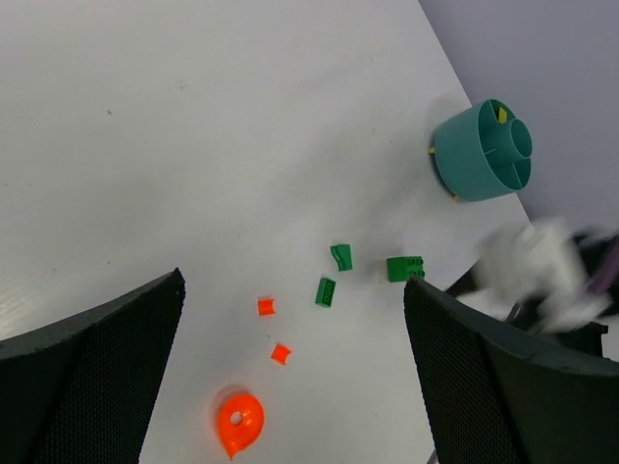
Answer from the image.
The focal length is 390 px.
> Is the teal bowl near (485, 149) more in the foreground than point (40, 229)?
no
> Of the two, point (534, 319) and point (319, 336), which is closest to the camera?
point (534, 319)
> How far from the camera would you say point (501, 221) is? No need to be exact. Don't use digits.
seventy-two centimetres
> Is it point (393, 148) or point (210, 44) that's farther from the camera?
point (393, 148)
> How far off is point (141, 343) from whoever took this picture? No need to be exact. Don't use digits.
eleven centimetres
